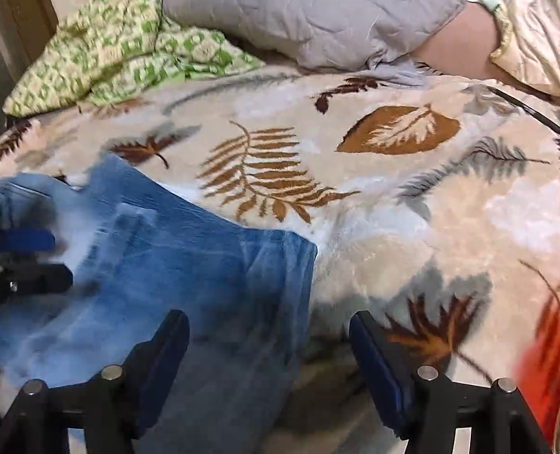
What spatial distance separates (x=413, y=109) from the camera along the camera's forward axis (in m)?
0.332

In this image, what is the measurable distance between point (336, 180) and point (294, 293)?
13.4 centimetres

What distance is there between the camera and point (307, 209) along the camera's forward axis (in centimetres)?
23.9

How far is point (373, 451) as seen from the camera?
0.117 meters

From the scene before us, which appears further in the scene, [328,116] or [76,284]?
[328,116]

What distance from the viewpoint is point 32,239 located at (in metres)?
0.179

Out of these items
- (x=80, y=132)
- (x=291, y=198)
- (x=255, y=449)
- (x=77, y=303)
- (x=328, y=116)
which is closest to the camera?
(x=255, y=449)

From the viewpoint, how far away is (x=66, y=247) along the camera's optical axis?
210mm

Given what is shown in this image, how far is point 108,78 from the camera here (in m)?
0.468

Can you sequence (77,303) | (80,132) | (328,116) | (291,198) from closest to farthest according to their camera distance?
(77,303)
(291,198)
(328,116)
(80,132)

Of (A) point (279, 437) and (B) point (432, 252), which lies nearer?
(A) point (279, 437)

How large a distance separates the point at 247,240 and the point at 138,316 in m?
0.086

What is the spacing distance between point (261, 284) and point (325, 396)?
0.073 metres

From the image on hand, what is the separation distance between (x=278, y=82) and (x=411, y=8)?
26.7 centimetres

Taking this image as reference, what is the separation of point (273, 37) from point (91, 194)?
0.374 metres

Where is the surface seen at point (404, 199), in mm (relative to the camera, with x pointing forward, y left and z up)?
(194, -88, 20)

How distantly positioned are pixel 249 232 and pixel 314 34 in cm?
36.0

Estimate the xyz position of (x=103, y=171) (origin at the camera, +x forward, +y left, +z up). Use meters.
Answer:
(0.241, 0.168, 0.054)

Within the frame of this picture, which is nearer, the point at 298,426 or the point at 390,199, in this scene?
the point at 298,426

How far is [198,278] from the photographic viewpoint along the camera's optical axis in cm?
16.9

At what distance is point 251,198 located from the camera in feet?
0.846

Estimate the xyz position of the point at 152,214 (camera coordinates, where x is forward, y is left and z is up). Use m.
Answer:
(0.203, 0.094, 0.010)

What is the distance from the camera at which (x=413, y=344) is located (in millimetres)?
157
